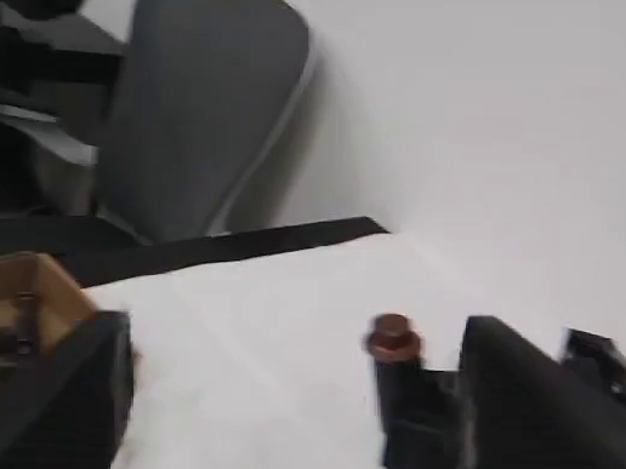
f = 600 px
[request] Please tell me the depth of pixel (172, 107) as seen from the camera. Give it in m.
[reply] 1.045 m
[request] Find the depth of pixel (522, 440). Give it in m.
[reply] 0.098 m
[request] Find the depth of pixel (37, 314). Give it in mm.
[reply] 506 mm
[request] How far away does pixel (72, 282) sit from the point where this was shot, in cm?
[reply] 50.7 cm
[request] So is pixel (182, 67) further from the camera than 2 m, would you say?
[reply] No
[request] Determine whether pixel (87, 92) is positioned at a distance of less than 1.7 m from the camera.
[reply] Yes
